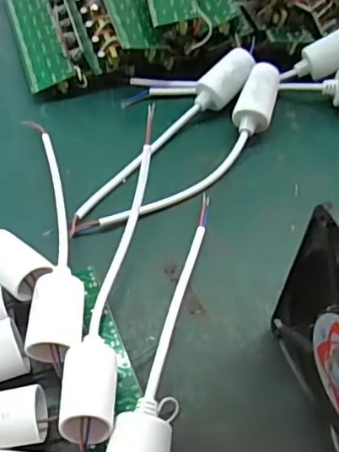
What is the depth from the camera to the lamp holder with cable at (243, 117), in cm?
38.3
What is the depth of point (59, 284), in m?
0.334
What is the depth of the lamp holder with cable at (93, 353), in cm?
32.1
